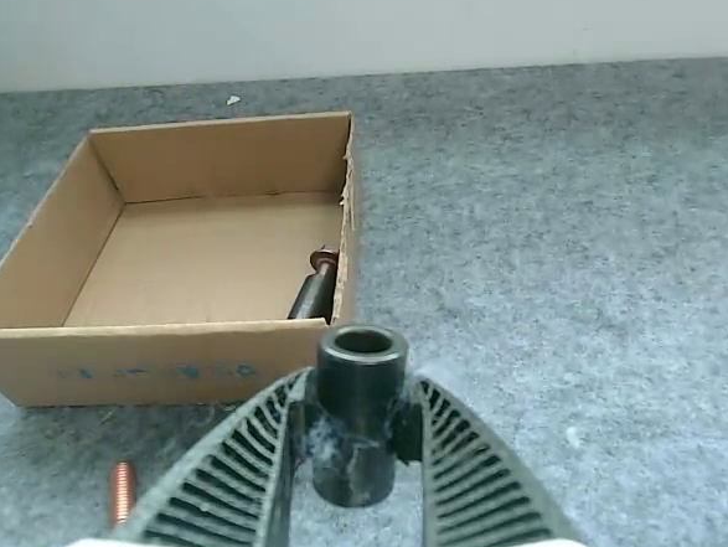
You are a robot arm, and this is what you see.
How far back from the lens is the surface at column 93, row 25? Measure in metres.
0.452 metres, roughly.

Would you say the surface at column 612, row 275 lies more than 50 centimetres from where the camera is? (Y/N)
N.

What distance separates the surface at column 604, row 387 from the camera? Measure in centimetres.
Approximately 23.6 centimetres.

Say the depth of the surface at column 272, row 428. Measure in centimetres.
Close to 10.7 centimetres.

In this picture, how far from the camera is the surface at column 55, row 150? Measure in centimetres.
Approximately 43.2 centimetres.

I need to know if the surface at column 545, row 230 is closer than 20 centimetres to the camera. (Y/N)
N.

